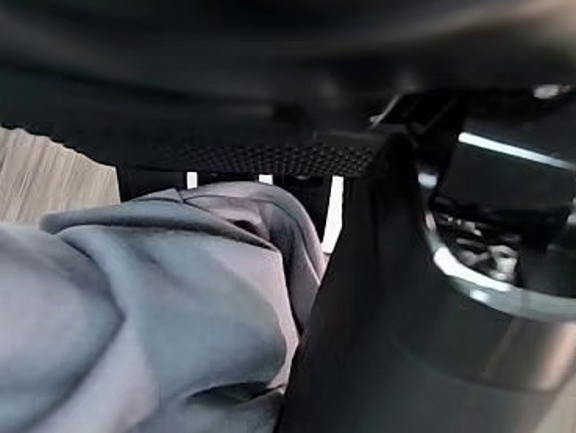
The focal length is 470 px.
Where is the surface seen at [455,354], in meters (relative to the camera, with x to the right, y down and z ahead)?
(0.024, 0.020, 0.068)

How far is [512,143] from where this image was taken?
0.067m

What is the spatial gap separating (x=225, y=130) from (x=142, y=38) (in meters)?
0.020

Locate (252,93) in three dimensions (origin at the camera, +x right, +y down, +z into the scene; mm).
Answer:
(-5, -16, 63)

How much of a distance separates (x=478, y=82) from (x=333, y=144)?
0.080 ft

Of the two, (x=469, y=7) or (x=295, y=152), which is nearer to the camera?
(x=469, y=7)

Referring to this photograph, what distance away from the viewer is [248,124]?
7.0 cm

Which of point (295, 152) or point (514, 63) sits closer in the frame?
point (514, 63)

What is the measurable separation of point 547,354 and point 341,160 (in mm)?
44

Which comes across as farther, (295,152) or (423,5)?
(295,152)

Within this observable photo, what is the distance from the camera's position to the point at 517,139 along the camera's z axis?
0.067 meters

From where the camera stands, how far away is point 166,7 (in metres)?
0.052

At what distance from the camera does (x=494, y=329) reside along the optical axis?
0.064 metres

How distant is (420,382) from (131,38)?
0.062 m

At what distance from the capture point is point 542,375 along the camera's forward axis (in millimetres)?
68

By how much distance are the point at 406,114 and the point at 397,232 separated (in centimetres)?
1.7

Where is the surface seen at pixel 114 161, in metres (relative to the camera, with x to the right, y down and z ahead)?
(-0.030, -0.009, 0.083)

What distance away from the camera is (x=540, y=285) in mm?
70

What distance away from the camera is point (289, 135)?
75 mm

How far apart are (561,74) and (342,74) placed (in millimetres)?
27

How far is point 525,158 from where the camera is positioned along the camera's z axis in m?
0.067
